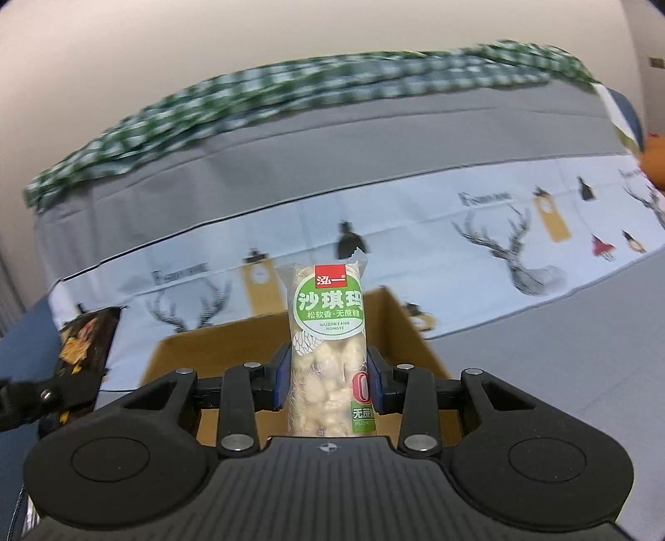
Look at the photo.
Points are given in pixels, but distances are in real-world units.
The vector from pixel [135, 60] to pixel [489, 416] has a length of 92.4 centimetres.
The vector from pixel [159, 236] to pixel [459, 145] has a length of 61.1 centimetres.
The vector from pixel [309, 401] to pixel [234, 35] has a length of 80.7 centimetres.
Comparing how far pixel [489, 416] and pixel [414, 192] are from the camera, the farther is pixel [414, 192].
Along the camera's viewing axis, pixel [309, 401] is 11.8 centimetres out.
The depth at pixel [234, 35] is 55.5 centimetres.
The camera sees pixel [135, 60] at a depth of 52.7 centimetres.
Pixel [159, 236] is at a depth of 52.1 centimetres.
